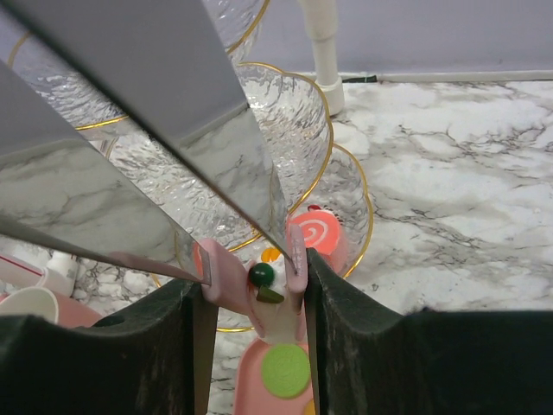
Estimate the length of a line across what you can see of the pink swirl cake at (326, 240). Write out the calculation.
True size: about 6.3 cm
Edges: (308, 211), (343, 267)
Apparent size = sqrt((343 - 308)^2 + (267 - 211)^2) = 66 px
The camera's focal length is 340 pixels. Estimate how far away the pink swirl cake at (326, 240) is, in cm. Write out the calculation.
Depth = focal length * true size / apparent size = 340 * 6.3 / 66 = 32.5 cm
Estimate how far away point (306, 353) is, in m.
0.292
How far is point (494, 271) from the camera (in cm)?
29.7
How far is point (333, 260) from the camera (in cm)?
30.5
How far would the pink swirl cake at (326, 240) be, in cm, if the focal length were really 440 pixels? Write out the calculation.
Depth = focal length * true size / apparent size = 440 * 6.3 / 66 = 42.0 cm
